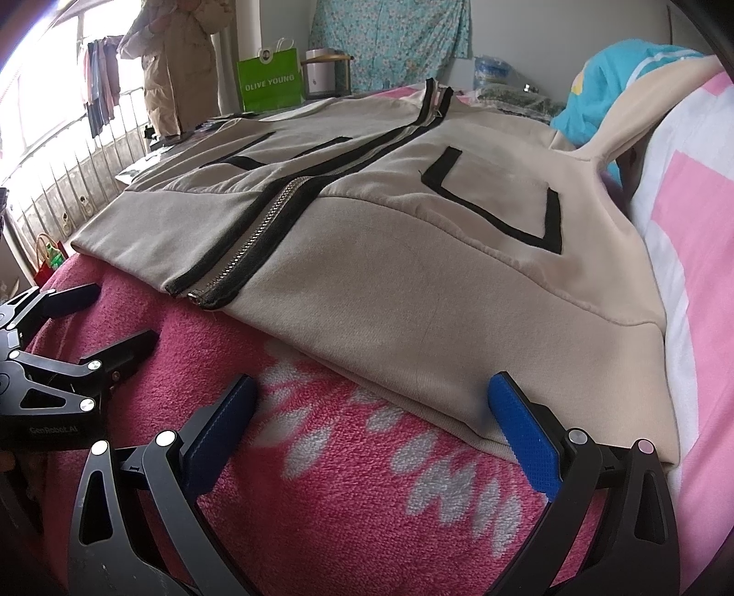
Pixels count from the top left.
Q1. From where this photo was taken, how far away is the spot at pixel [219, 160]? [metres] Roughly is fine.
A1. 0.30 metres.

Q2. From where this photo was taken, how far away is the spot at pixel [389, 135]? [metres] Roughly is fine.
A2. 0.38 metres.

Q3. From where this photo was taken, how far away is the spot at pixel [423, 239]? [metres] Roughly is fine.
A3. 0.16 metres.

Q4. From where this photo was taken, how far away is the spot at pixel [315, 378]? [metres] Roughly is fine.
A4. 0.12 metres.

